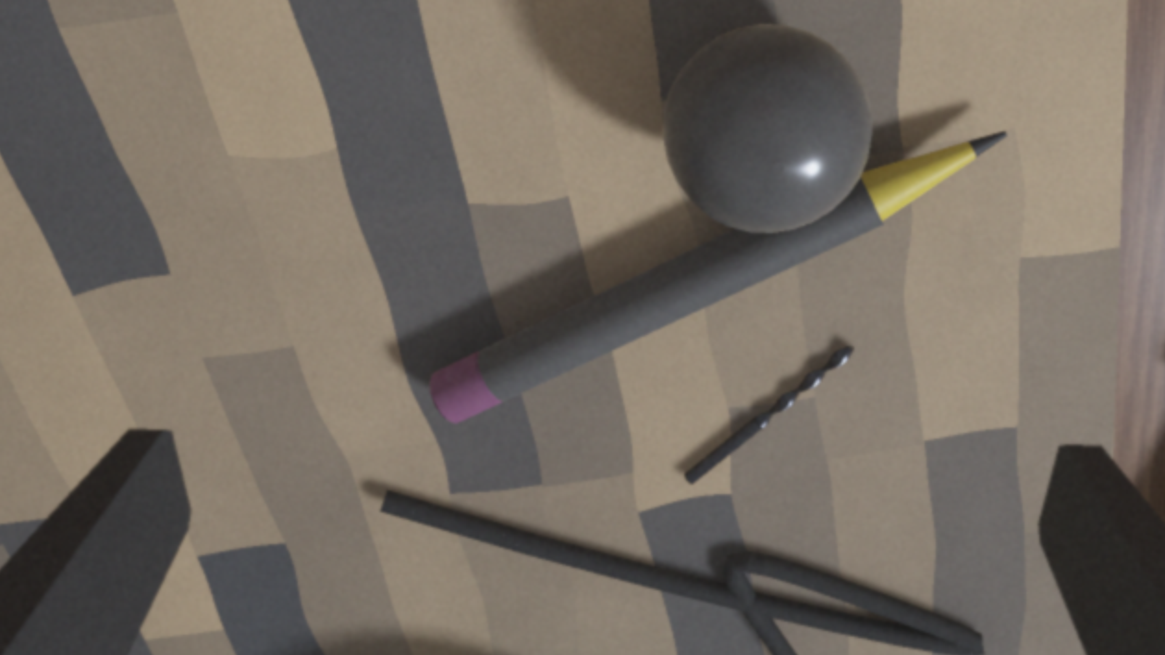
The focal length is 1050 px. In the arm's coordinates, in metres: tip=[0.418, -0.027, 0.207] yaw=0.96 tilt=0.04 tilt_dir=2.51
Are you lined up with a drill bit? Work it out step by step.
Drill bit: pixel (764, 417)
Where the gripper would land: (629, 84)
Error right in the picture ≈ 0.036 m
Error up in the picture ≈ -0.087 m
Picture right, in the arm's axes = (cos(yaw), sin(yaw)) = (cos(0.96), sin(0.96)) = (0.574, 0.819)
Picture up, in the arm's axes = (-sin(yaw), cos(yaw)) = (-0.819, 0.574)
Move = error right × picture right + error up × picture up = 0.036 × (0.574, 0.819) + (-0.087) × (-0.819, 0.574) = (0.092, -0.020) m
Target = tip + move = (0.418, -0.027) + (0.092, -0.020) = (0.510, -0.047) m
Length of the move = √(0.092² + (-0.020)²) = 0.094 m
Lined up (within 0.02 m)? 0.094 ≥ 0.02, so no
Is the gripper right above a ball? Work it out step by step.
Ball: pixel (768, 128)
Where the gripper would land: (629, 84)
Error right in the picture ≈ 0.026 m
Error up in the picture ≈ 0.005 m (as if seen from straight overhead; perspective puts the point's pixel below the landing spot)
Picture right, in the arm's axes = (cos(yaw), sin(yaw)) = (cos(0.96), sin(0.96)) = (0.574, 0.819)
Picture up, in the arm's axes = (-sin(yaw), cos(yaw)) = (-0.819, 0.574)
Move = error right × picture right + error up × picture up = 0.026 × (0.574, 0.819) + 0.005 × (-0.819, 0.574) = (0.011, 0.024) m
Target = tip + move = (0.418, -0.027) + (0.011, 0.024) = (0.429, -0.003) m
Length of the move = √(0.011² + 0.024²) = 0.026 m
Lined up (within 0.02 m)? 0.026 ≥ 0.02, so no
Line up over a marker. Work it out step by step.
Marker: pixel (683, 287)
Where the gripper would land: (629, 84)
Error right in the picture ≈ 0.012 m
Error up in the picture ≈ -0.044 m
Picture right, in the arm's axes = (cos(yaw), sin(yaw)) = (cos(0.96), sin(0.96)) = (0.574, 0.819)
Picture up, in the arm's axes = (-sin(yaw), cos(yaw)) = (-0.819, 0.574)
Move = error right × picture right + error up × picture up = 0.012 × (0.574, 0.819) + (-0.044) × (-0.819, 0.574) = (0.043, -0.015) m
Target = tip + move = (0.418, -0.027) + (0.043, -0.015) = (0.461, -0.042) m
Length of the move = √(0.043² + (-0.015)²) = 0.046 m
Lined up before moving (within 0.02 m)? 0.046 ≥ 0.02, so no
